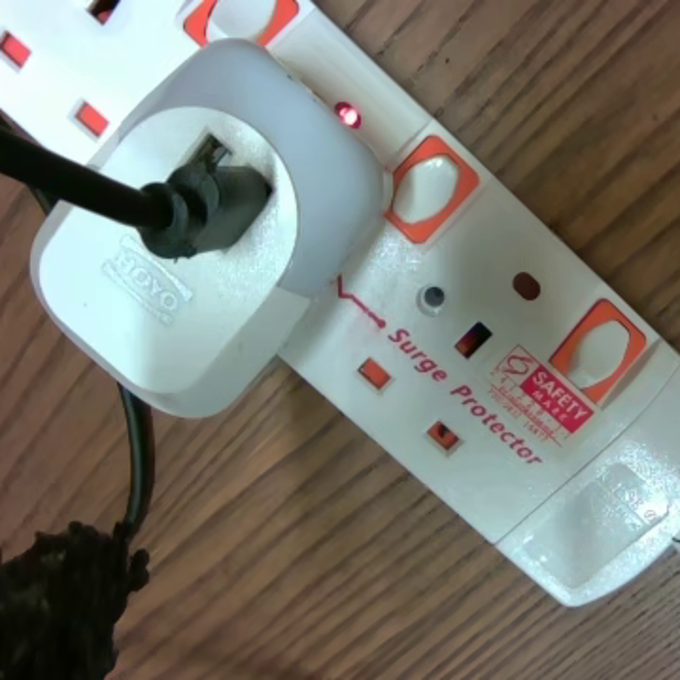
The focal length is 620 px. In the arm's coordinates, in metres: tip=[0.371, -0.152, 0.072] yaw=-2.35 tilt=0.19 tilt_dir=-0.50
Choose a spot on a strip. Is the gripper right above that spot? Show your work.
Strip: at (543, 395)
Where the gripper would land: (436, 432)
Gap right in the image ≈ 0.024 m
Gap up in the image ≈ 0.010 m
Image right, in the arm's axes = (cos(yaw), sin(yaw)) = (cos(-2.35), sin(-2.35)) = (-0.703, -0.711)
Image up, in the arm's axes = (-sin(yaw), cos(yaw)) = (0.711, -0.703)
Move = gap right × image right + gap up × image up = 0.024 × (-0.703, -0.711) + 0.010 × (0.711, -0.703) = (-0.010, -0.024) m
New position = tip + move = (0.371, -0.152) + (-0.010, -0.024) = (0.361, -0.176) m
Length of the move = √((-0.010)² + (-0.024)²) = 0.026 m
Lined up (within 0.02 m)? 0.026 ≥ 0.02, so no
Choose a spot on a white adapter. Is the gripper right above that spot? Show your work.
White adapter: at (206, 318)
Where the gripper would land: (436, 432)
Gap right in the image ≈ -0.040 m
Gap up in the image ≈ 0.033 m
Image right, in the arm's axes = (cos(yaw), sin(yaw)) = (cos(-2.35), sin(-2.35)) = (-0.703, -0.711)
Image up, in the arm's axes = (-sin(yaw), cos(yaw)) = (0.711, -0.703)
Move = gap right × image right + gap up × image up = -0.040 × (-0.703, -0.711) + 0.033 × (0.711, -0.703) = (0.052, 0.005) m
New position = tip + move = (0.371, -0.152) + (0.052, 0.005) = (0.423, -0.147) m
Length of the move = √(0.052² + 0.005²) = 0.052 m
Lined up (within 0.02 m)? 0.052 ≥ 0.02, so no
